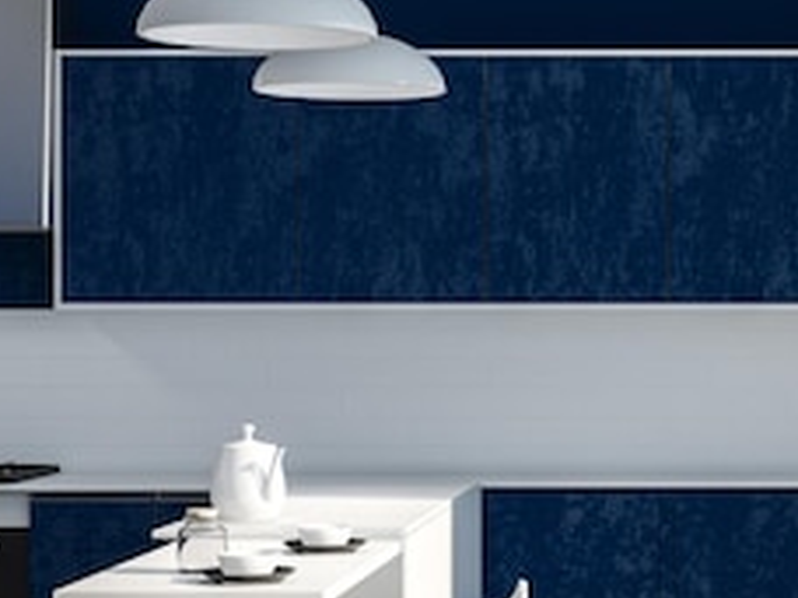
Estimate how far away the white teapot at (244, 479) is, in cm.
519.5
